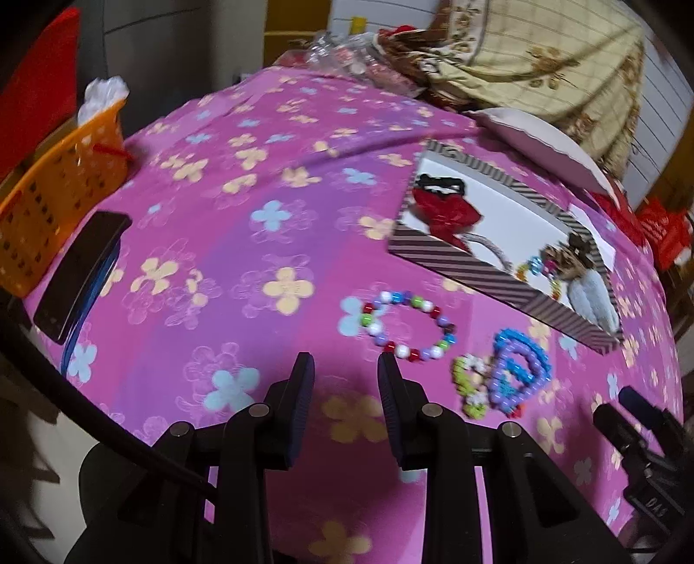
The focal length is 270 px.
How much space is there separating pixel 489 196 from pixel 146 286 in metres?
0.437

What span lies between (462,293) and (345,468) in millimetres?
180

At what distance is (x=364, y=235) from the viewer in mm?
253

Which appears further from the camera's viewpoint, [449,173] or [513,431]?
[449,173]

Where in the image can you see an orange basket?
[52,208]

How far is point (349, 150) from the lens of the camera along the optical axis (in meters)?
0.321

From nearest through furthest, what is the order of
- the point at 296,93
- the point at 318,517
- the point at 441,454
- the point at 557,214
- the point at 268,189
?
the point at 441,454, the point at 318,517, the point at 268,189, the point at 557,214, the point at 296,93

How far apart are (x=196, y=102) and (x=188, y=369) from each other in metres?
0.602

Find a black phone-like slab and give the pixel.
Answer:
[80, 278]

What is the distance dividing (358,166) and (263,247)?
0.583 feet

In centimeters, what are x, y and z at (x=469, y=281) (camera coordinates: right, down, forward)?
(11.4, -0.9, 23.2)

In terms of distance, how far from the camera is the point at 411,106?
20.45 inches

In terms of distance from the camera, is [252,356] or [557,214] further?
[557,214]

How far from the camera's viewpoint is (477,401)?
6.65 inches

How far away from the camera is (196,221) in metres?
0.230

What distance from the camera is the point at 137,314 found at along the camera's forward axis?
172 millimetres

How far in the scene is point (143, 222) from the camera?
21.9 centimetres

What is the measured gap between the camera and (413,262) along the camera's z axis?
0.799ft

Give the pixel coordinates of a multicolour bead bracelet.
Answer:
(438, 313)

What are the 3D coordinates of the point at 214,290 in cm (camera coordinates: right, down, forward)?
(-10.7, 0.0, 19.7)
